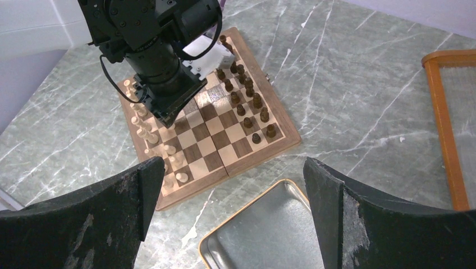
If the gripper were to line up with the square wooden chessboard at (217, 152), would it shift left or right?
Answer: Left.
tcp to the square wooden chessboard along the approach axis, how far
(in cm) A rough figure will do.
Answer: 18 centimeters.
